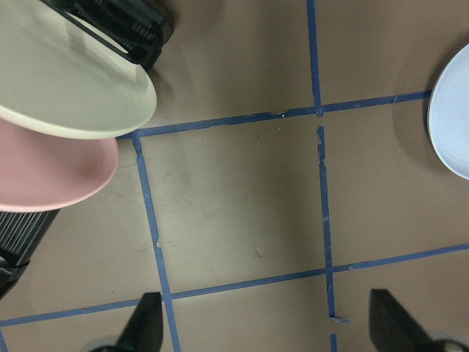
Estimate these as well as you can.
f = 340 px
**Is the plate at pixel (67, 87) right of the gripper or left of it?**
Left.

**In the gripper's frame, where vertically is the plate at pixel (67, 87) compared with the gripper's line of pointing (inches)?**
4.8 inches up.

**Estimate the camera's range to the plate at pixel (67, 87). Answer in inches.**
12.5 inches.

